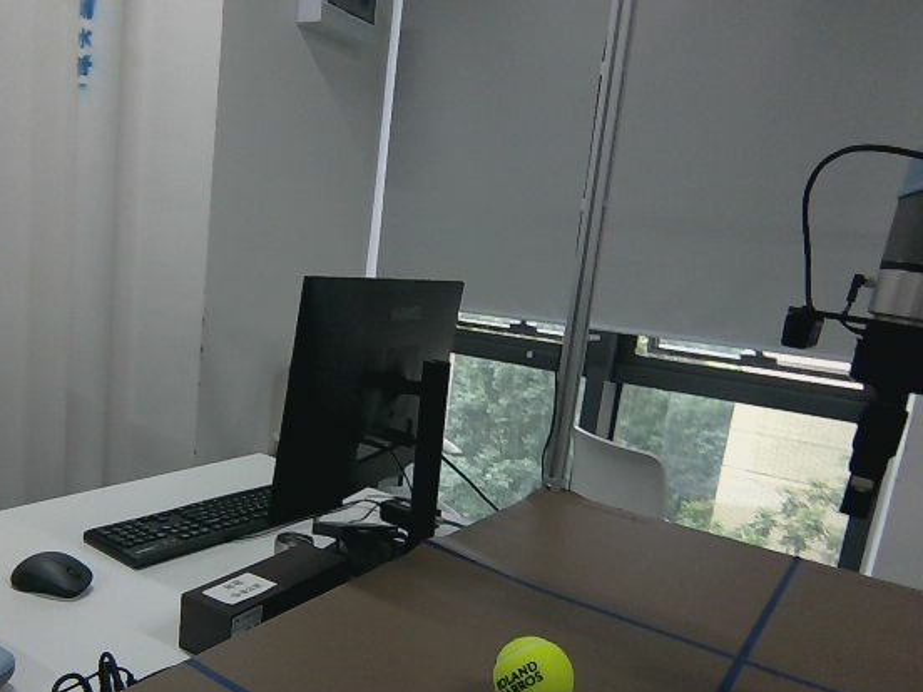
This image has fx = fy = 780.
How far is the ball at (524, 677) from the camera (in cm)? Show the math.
True size ≈ 6.8 cm
Edges: (494, 677), (574, 677)
Size in the image = 574 - 494 = 80 px
Depth = focal length × true size / size in the image = 780 × 6.8 / 80 = 66.3 cm
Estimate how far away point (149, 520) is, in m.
1.25
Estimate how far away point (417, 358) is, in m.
1.22
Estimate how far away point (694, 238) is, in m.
2.37
